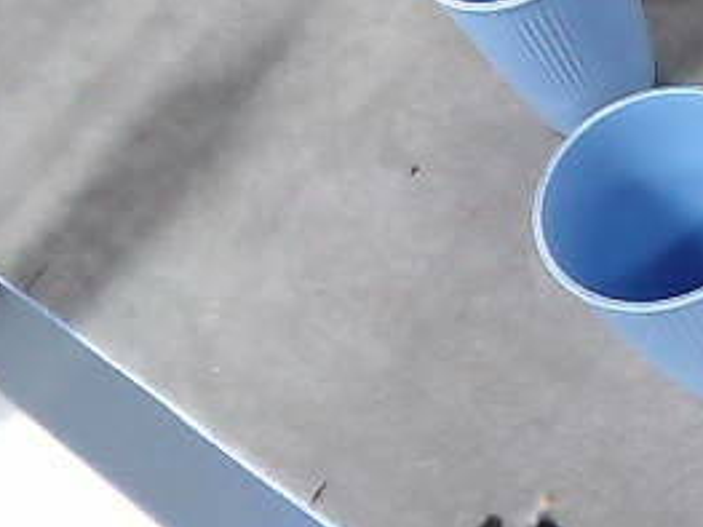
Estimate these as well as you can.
[INFO] direct distance the surface at (105, 317)–the surface at (535, 354): 230 millimetres
[INFO] the surface at (105, 317) camera depth: 614 millimetres
[INFO] sensor-to-surface at (380, 100) distance: 600 millimetres
[INFO] est. distance the surface at (9, 92) to the surface at (380, 100): 250 millimetres
[INFO] sensor-to-surface at (535, 354) distance: 491 millimetres
[INFO] the surface at (402, 252)–the surface at (506, 300) distance: 61 millimetres
